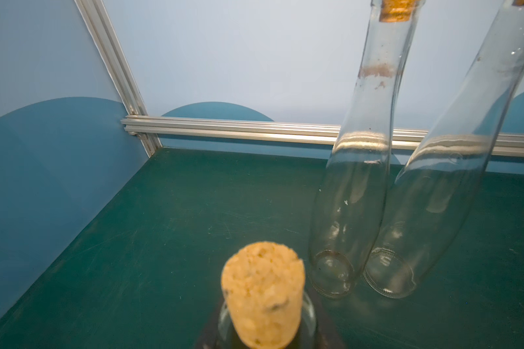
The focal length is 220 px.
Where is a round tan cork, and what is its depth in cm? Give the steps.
Pixel: (262, 282)
Edges: (224, 295), (302, 295)
Apparent span = 302 - 224 = 78 px
Real span: about 2.6 cm
Distance from the camera = focal length * real span / apparent span = 220 * 2.6 / 78 = 7.3 cm
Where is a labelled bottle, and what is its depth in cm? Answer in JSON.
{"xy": [437, 182], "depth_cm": 18.8}
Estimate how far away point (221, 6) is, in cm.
40.2
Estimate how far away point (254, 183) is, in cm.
47.3
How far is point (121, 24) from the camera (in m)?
0.456
